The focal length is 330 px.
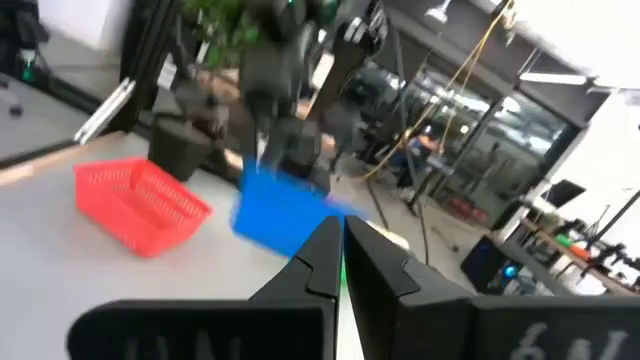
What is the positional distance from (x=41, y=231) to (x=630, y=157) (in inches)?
188.15

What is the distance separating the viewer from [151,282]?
0.40 metres

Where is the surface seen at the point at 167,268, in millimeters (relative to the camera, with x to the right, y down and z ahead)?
(-207, 120, 437)

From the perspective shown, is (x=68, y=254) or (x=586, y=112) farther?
(x=586, y=112)

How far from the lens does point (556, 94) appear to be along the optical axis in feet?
12.82

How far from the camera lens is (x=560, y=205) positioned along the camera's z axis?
333.7 cm

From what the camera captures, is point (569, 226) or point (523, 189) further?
point (523, 189)

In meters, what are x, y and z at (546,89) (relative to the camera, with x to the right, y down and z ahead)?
(2.763, -1.111, 3.906)

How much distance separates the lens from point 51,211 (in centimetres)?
43.0

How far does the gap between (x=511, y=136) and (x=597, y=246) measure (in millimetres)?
1620

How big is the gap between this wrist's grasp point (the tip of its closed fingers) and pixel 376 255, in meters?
0.04

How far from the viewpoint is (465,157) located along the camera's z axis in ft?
13.73

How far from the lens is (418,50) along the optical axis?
3856 millimetres

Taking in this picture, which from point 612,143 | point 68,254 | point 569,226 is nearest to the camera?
point 68,254

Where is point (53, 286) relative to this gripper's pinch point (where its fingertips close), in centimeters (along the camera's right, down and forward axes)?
(-29.1, 9.3, 22.7)

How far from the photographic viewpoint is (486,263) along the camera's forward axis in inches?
134.02

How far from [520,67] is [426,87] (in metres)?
1.12

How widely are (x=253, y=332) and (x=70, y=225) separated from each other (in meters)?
0.51

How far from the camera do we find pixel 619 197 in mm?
3383

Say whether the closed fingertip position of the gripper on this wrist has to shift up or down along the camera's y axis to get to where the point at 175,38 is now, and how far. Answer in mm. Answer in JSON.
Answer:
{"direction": "up", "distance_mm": 336}

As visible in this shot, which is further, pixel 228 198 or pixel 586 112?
pixel 586 112

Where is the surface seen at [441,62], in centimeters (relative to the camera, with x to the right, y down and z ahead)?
(146.2, -142.1, 387.5)

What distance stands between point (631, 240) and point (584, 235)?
35.8 cm

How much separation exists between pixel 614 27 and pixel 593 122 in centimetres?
120.7

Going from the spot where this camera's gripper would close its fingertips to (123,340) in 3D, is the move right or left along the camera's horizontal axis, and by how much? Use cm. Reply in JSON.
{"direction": "left", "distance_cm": 3.2}

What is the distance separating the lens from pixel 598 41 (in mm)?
3221

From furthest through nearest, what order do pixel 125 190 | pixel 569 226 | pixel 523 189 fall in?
pixel 523 189 > pixel 569 226 > pixel 125 190
